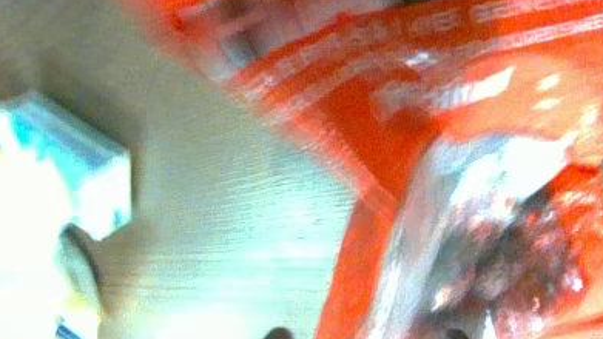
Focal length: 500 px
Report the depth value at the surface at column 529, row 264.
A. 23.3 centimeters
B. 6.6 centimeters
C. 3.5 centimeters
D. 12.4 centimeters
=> D
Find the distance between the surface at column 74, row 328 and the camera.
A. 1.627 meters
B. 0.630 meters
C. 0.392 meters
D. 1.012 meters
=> C
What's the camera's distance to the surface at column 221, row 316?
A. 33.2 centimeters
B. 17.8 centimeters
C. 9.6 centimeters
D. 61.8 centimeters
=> A
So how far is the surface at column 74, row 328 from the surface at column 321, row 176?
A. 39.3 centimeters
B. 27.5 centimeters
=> B
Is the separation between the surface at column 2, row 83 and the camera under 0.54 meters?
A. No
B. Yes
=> B
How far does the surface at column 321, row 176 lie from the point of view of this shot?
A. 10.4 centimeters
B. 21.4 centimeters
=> B
